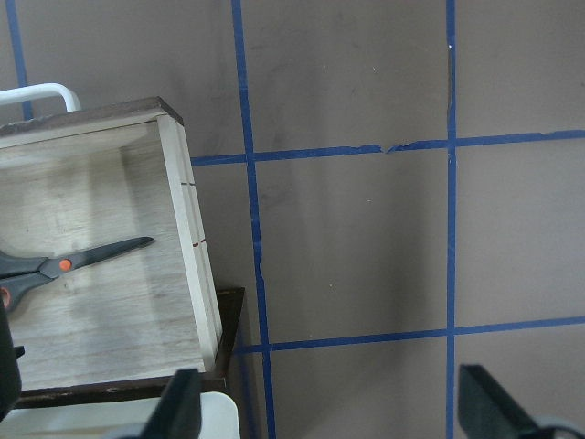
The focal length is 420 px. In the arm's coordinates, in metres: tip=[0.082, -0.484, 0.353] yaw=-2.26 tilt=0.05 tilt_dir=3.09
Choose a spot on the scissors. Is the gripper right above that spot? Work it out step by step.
Scissors: pixel (23, 274)
Spot straight below the gripper: (296, 228)
Gap right in the image ≈ -0.251 m
Gap up in the image ≈ -0.018 m
Image right, in the arm's axes = (cos(yaw), sin(yaw)) = (cos(-2.26), sin(-2.26)) = (-0.636, -0.772)
Image up, in the arm's axes = (-sin(yaw), cos(yaw)) = (0.772, -0.636)
Move = gap right × image right + gap up × image up = -0.251 × (-0.636, -0.772) + (-0.018) × (0.772, -0.636) = (0.146, 0.205) m
New position = tip + move = (0.082, -0.484) + (0.146, 0.205) = (0.228, -0.279) m
Distance to move = √(0.146² + 0.205²) = 0.252 m
Lined up (within 0.02 m)? 0.252 ≥ 0.02, so no
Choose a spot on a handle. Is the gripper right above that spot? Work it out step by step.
Handle: pixel (43, 91)
Spot straight below the gripper: (296, 228)
Gap right in the image ≈ -0.209 m
Gap up in the image ≈ 0.141 m
Image right, in the arm's axes = (cos(yaw), sin(yaw)) = (cos(-2.26), sin(-2.26)) = (-0.636, -0.772)
Image up, in the arm's axes = (-sin(yaw), cos(yaw)) = (0.772, -0.636)
Move = gap right × image right + gap up × image up = -0.209 × (-0.636, -0.772) + 0.141 × (0.772, -0.636) = (0.242, 0.072) m
New position = tip + move = (0.082, -0.484) + (0.242, 0.072) = (0.324, -0.412) m
Distance to move = √(0.242² + 0.072²) = 0.252 m
Lined up (within 0.02 m)? 0.252 ≥ 0.02, so no
